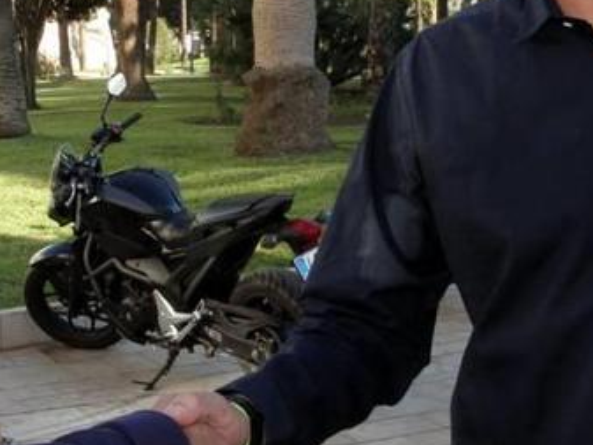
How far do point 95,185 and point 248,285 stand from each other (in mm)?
1216

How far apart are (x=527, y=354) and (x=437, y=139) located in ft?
1.20

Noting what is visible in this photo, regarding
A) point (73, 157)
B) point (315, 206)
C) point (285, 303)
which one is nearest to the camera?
point (285, 303)

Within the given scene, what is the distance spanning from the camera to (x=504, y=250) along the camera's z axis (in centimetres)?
201

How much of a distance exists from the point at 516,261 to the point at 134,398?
458 cm

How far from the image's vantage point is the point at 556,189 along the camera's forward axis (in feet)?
6.52

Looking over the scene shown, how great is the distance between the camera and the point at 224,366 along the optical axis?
699 centimetres

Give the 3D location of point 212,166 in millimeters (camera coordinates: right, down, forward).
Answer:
(-921, -613, 14082)

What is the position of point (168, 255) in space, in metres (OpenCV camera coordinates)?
(-0.63, 0.16, 6.32)

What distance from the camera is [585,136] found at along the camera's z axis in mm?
1992

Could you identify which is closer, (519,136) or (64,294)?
(519,136)

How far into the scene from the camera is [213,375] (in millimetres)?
6818

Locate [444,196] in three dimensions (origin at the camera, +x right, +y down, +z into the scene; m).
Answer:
(0.23, -0.04, 2.09)

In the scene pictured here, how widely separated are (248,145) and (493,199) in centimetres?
1290

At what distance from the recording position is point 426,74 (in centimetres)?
216

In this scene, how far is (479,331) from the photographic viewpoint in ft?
6.77

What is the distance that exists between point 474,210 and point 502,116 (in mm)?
153

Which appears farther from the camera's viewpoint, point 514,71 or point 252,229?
point 252,229

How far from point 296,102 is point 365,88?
1209 cm

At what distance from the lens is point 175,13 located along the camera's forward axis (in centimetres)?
5992

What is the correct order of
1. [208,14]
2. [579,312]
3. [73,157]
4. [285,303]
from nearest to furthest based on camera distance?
[579,312]
[285,303]
[73,157]
[208,14]

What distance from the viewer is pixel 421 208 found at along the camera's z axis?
2.20 meters

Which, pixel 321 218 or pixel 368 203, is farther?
pixel 321 218
